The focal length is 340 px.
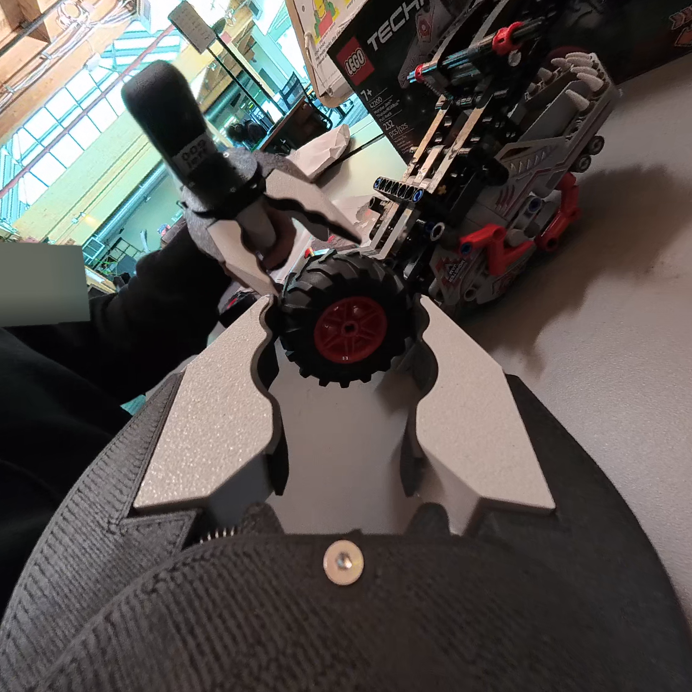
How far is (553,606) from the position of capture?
4.8 centimetres

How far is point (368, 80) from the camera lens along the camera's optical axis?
293 mm

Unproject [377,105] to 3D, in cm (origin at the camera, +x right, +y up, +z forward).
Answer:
(3.0, 23.1, 31.0)

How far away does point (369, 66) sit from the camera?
281 mm

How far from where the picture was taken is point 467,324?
18.8 centimetres

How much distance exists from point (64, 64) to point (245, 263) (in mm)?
6237

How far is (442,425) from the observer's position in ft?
0.253

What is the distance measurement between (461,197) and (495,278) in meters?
0.046

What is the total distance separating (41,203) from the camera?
477.1cm

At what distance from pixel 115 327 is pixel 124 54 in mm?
6582

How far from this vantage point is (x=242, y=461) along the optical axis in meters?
0.069

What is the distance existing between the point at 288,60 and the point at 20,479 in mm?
6248

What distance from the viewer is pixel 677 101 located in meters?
0.171

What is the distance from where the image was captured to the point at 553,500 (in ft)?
0.209

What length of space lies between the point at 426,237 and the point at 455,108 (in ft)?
0.215

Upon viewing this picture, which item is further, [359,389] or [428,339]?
[359,389]

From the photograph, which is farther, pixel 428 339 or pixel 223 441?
pixel 428 339

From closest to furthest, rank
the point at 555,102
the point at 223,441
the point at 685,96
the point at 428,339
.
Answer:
1. the point at 223,441
2. the point at 428,339
3. the point at 555,102
4. the point at 685,96

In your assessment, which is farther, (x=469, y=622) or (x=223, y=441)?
(x=223, y=441)

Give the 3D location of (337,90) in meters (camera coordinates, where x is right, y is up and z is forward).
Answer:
(-0.012, 0.353, 0.444)

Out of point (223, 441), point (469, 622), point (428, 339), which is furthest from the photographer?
point (428, 339)

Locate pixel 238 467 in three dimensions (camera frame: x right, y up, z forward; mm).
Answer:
(-21, -24, 68)
